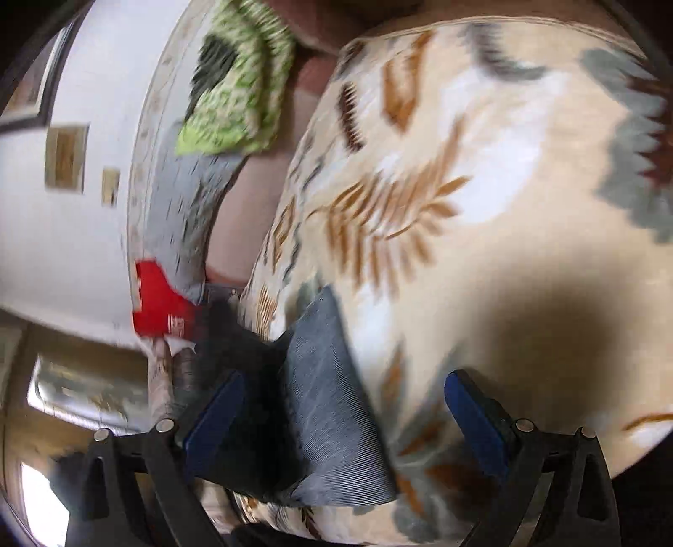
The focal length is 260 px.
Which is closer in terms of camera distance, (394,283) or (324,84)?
(394,283)

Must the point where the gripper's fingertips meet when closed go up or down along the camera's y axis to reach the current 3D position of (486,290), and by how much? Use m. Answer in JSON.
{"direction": "up", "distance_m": 0.039}

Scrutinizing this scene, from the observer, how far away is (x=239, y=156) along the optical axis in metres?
0.55

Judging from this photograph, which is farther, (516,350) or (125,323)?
(125,323)

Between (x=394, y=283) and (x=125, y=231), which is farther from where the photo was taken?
(x=125, y=231)

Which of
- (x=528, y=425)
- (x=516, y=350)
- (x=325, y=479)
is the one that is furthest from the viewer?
(x=325, y=479)

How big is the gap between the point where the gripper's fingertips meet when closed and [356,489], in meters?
0.09

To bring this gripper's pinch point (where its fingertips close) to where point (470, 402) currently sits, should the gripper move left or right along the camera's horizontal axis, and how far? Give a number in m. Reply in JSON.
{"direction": "right", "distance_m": 0.048}

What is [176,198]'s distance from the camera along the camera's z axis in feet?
2.02

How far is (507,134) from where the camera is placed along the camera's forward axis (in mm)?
98

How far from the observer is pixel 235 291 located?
0.87 m

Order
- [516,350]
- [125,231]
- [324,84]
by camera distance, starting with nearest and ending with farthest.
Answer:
[516,350] → [324,84] → [125,231]

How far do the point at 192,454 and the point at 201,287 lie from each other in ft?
2.96

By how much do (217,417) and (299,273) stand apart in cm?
26.8

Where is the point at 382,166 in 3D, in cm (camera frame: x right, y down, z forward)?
(3.8, -11.6, 21.1)

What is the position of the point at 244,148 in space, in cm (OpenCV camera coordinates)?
(-22.7, -34.8, 50.7)

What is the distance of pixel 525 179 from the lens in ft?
0.30

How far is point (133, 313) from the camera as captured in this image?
0.70m

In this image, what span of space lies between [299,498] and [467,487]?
163 mm

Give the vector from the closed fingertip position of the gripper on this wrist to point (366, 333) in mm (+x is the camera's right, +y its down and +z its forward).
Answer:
(17, -10, 57)

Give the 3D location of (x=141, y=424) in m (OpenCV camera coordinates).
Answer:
(-1.106, 0.713, 0.980)

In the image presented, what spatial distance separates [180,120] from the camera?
0.59m

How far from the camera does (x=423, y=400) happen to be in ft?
0.43

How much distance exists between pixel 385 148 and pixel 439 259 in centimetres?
14.0

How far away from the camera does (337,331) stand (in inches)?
8.18
